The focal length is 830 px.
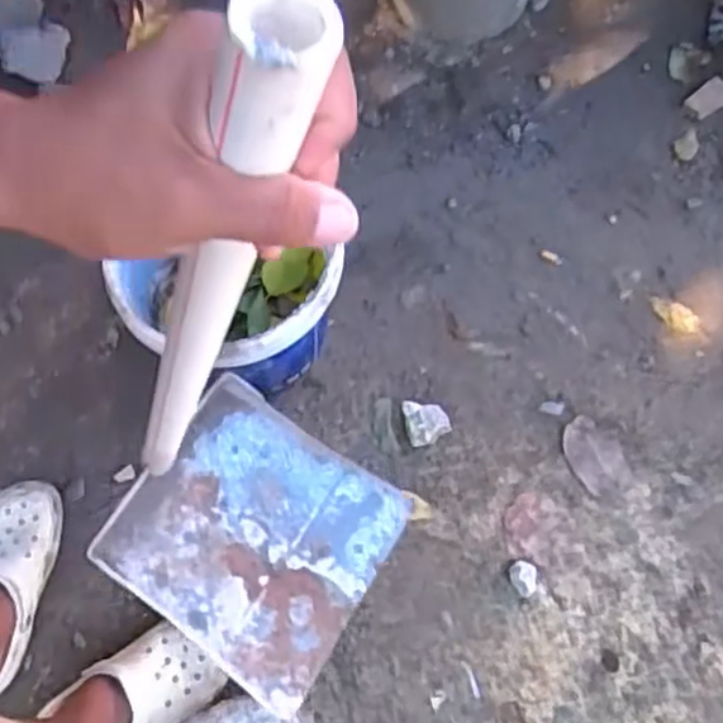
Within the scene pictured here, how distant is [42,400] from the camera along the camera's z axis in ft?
4.208

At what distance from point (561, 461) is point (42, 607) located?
0.767 metres

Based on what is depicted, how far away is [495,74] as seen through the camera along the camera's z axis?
1443 millimetres

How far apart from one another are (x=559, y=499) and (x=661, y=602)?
7.34 inches

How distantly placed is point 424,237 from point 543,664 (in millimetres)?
646

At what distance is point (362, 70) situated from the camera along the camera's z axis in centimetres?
139.4

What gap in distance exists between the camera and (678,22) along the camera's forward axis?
1445 mm

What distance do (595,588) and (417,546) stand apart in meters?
0.251

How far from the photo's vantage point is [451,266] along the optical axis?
134.0cm

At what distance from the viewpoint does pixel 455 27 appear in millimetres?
1380

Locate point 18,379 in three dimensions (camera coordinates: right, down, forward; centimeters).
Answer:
(-53.9, 2.6, 128.7)

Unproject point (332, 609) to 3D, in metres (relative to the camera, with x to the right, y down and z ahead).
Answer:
(-0.035, 0.281, 0.983)

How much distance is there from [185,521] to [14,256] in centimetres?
58.5

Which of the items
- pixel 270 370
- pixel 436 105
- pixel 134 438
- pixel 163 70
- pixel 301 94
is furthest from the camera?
pixel 436 105

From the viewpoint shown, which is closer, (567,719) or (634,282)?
(567,719)

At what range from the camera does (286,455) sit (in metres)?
1.002

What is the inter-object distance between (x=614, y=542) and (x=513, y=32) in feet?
2.855

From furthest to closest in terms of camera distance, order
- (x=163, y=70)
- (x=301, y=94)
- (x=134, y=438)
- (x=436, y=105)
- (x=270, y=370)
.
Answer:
(x=436, y=105), (x=134, y=438), (x=270, y=370), (x=163, y=70), (x=301, y=94)

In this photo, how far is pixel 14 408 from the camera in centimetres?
128.3

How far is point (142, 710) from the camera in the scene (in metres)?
1.113

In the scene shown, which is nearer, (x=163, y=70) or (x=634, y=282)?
(x=163, y=70)

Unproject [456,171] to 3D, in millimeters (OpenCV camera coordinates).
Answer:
(160, -321, 1375)

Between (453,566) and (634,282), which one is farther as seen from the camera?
(634,282)
